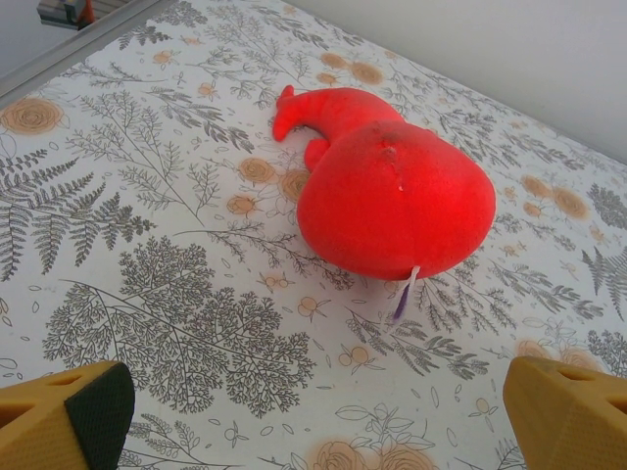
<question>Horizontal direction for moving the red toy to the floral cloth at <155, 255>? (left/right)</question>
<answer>left</answer>
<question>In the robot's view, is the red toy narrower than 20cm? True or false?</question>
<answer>true</answer>
